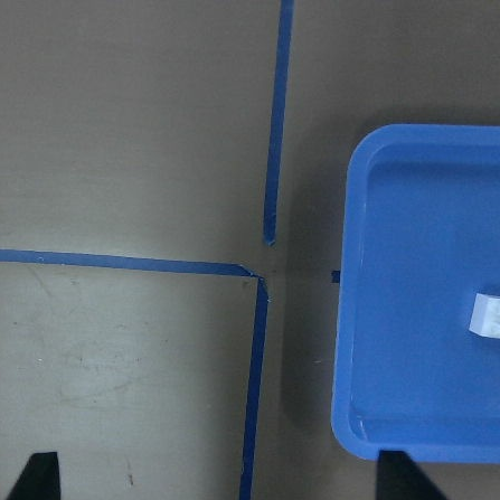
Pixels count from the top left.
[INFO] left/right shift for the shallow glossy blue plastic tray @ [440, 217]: Right 200 mm
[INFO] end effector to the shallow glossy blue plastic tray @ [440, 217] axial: 270 mm
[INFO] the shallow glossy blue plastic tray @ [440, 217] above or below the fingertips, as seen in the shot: Above
